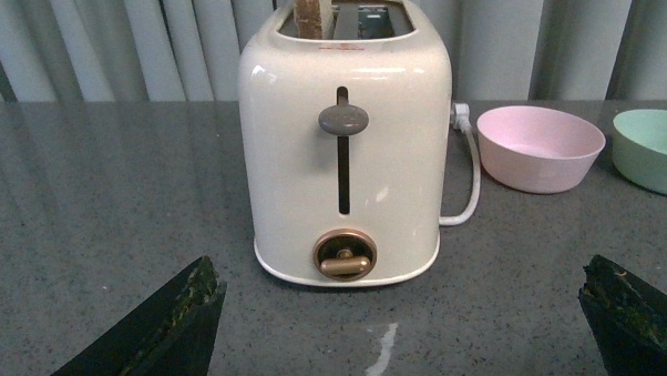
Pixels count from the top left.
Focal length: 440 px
From the wrist camera view, how far is the pink bowl @ (x=555, y=162) from the fingertips? [millimeters] Tell me briefly. The distance separating the pink bowl @ (x=555, y=162) from the fingertips is 325 mm.
do i go right to grab the green bowl @ (x=648, y=163)? yes
